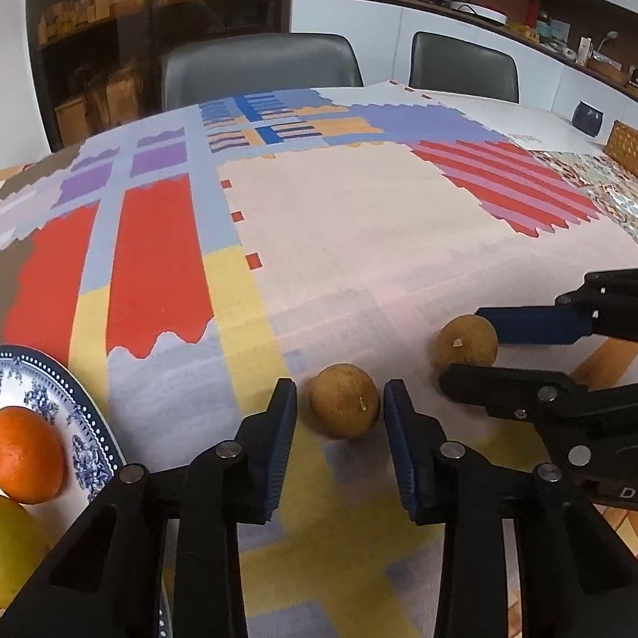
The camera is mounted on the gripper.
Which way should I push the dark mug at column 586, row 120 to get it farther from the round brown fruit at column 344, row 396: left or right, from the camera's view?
Right
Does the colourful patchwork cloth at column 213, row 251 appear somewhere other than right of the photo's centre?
Yes
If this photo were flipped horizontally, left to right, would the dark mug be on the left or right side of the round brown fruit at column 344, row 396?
Left
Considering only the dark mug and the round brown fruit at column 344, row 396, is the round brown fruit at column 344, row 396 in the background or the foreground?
The foreground
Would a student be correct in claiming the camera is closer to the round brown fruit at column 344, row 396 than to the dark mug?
Yes
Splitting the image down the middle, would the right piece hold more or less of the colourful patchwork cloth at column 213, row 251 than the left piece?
Less
